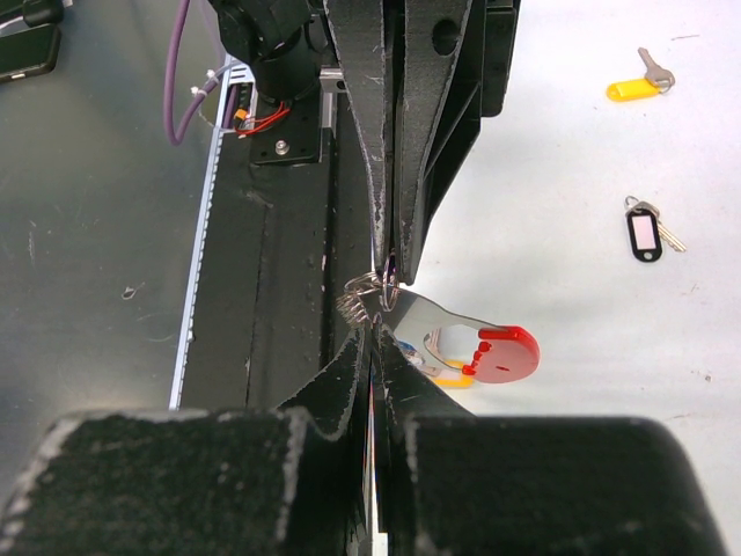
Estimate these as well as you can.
**Question:** Find the true width of the small black-rimmed oval tag at pixel 642,220.
**Answer:** ~2.3 cm

**Question:** how far apart the yellow-tagged key at pixel 633,89 and the small black-rimmed oval tag at pixel 642,220
**Answer:** ~14.2 cm

**Question:** Estimate depth: the yellow-tagged key at pixel 633,89.
**Answer:** ~42.4 cm

